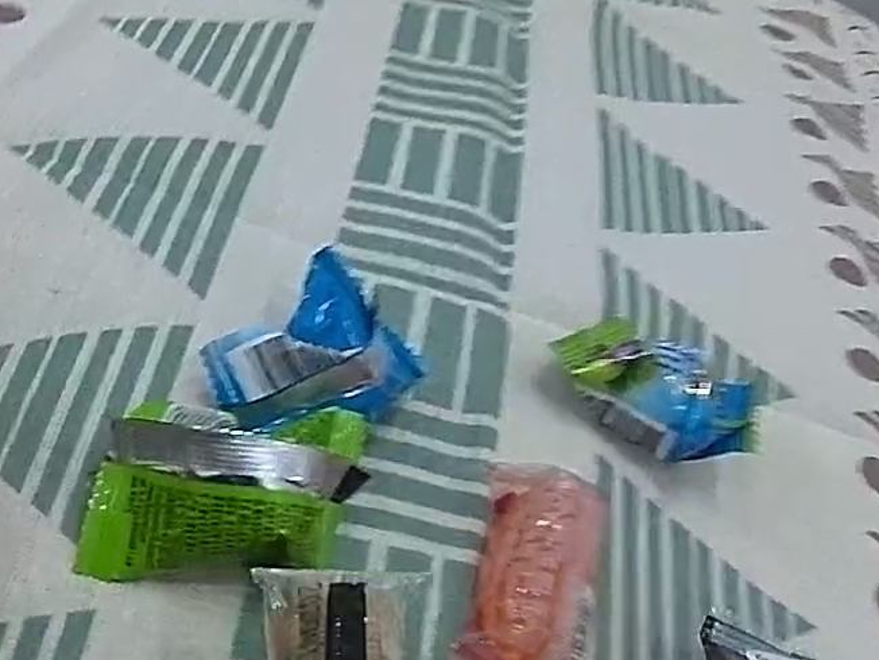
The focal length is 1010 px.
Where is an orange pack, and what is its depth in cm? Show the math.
Location: (530, 591)
Edges: (473, 586), (593, 603)
Apparent size = √((593 − 473)² + (603 − 586)²) = 121 px
Actual size ≈ 2.7 cm
Distance = focal length × actual size / apparent size = 1010 × 2.7 / 121 = 22.5 cm
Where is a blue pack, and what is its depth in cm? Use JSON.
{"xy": [314, 362], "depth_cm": 22.4}
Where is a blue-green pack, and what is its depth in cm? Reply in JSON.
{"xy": [658, 396], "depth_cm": 25.3}
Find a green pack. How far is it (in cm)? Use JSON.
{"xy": [206, 504], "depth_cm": 20.1}
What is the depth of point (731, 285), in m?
0.32
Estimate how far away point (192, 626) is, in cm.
20.5
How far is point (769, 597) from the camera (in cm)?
25.0
